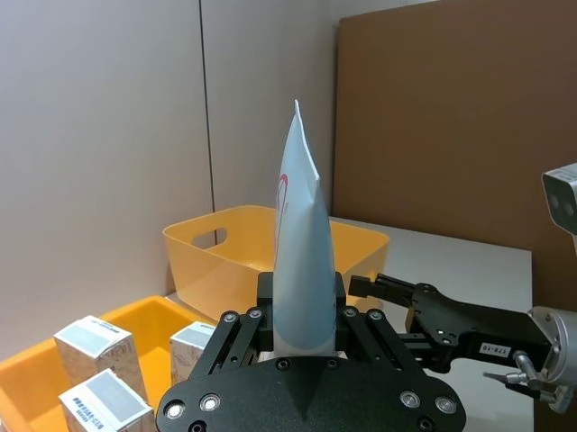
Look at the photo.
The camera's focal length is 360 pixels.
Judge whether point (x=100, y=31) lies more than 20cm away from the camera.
Yep

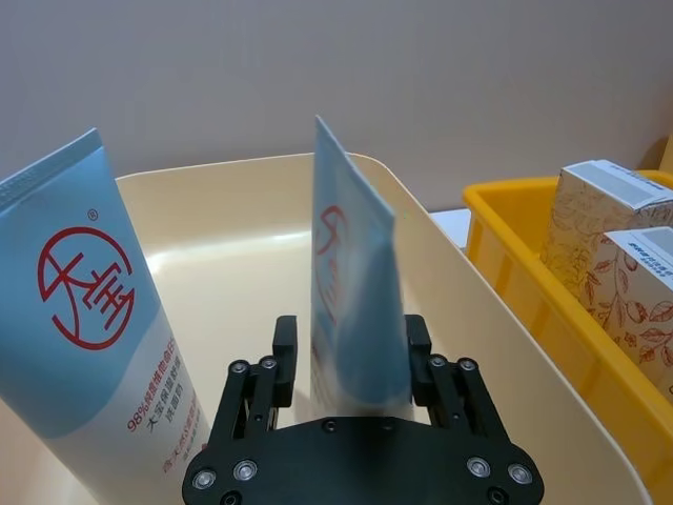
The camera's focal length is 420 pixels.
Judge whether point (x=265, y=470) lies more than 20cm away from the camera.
Nope

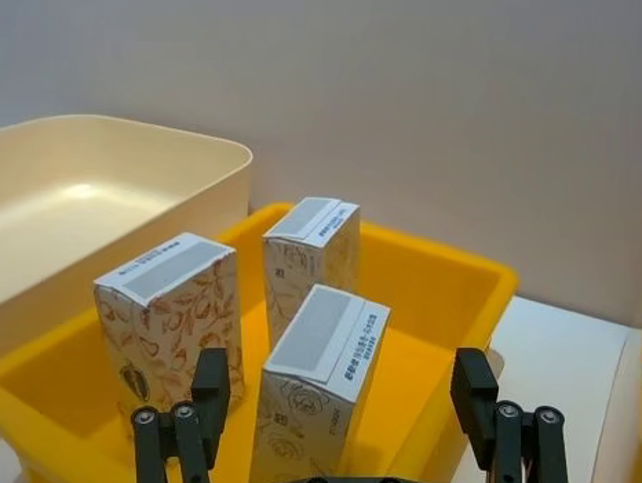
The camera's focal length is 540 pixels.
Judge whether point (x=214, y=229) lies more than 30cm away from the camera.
Yep

